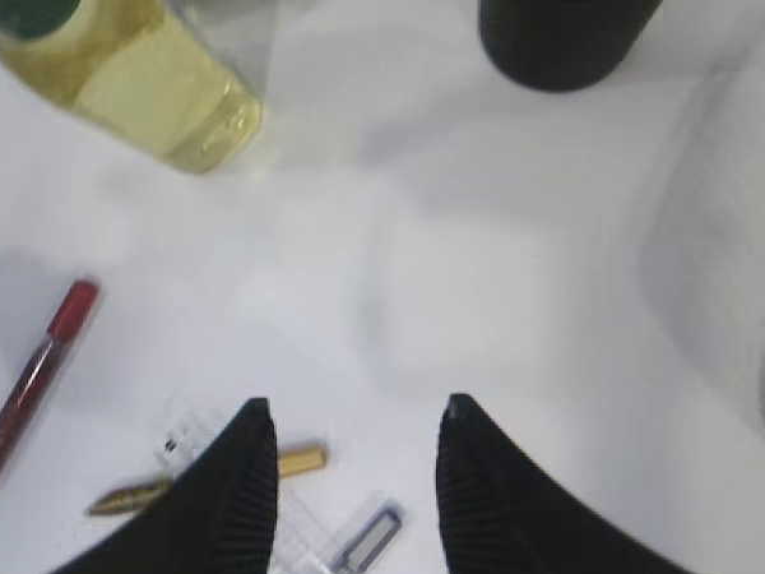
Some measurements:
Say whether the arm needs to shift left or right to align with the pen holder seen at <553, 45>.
right
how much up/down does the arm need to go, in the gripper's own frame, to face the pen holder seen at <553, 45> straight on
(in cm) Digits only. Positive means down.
-5.4
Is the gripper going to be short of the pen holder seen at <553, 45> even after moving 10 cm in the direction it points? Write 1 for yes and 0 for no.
1
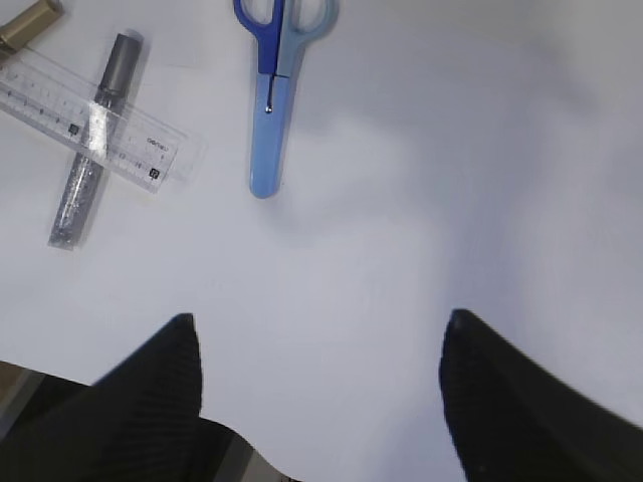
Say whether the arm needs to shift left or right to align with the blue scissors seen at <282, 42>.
left
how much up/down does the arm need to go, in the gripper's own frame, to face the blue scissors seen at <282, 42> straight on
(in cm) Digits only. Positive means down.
-5.1
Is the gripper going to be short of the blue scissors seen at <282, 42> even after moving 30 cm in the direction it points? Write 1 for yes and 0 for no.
0
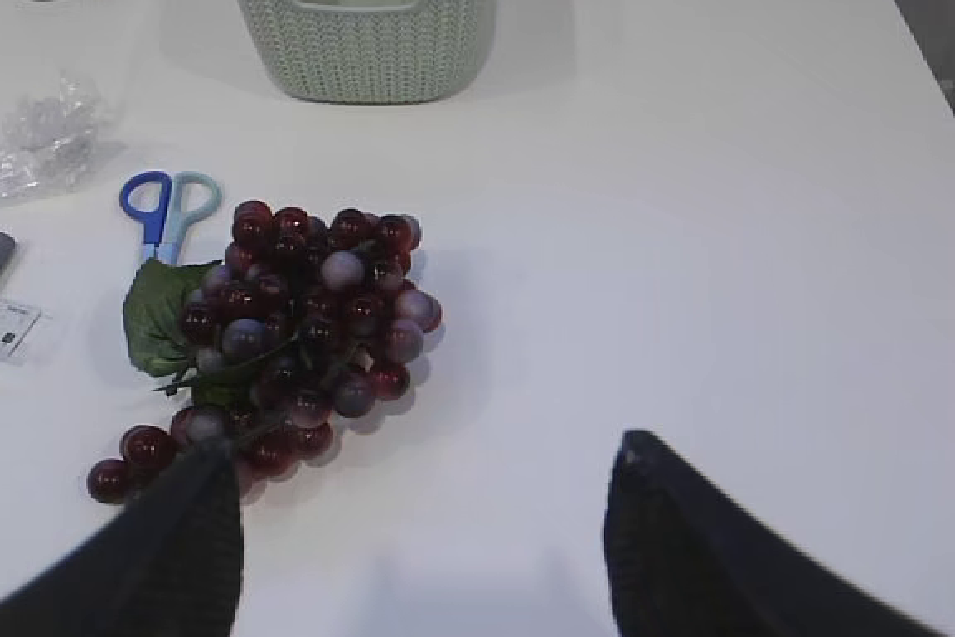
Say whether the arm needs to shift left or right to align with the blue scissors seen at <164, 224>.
left
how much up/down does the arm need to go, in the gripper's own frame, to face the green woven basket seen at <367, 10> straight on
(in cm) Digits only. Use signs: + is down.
-2.6
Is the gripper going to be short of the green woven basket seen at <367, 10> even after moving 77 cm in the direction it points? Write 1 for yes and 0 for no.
0
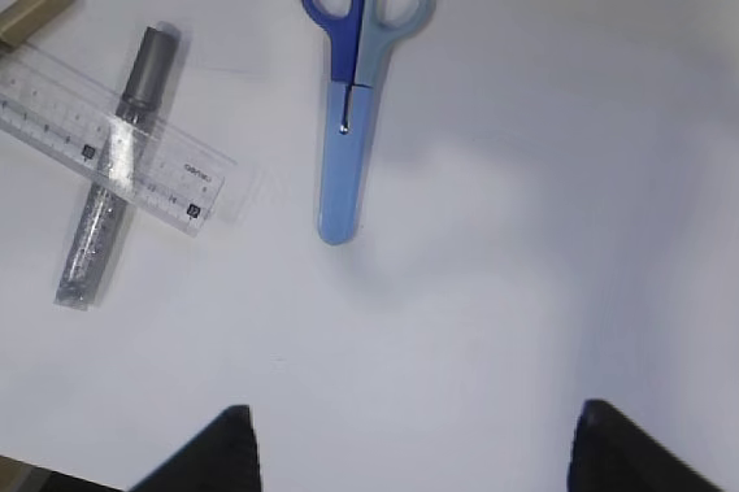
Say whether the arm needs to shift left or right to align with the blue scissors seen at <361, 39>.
left
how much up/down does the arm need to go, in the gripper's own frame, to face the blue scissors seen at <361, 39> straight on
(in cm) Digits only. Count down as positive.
-5.7
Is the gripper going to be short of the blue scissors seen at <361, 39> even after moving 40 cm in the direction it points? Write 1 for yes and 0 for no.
0
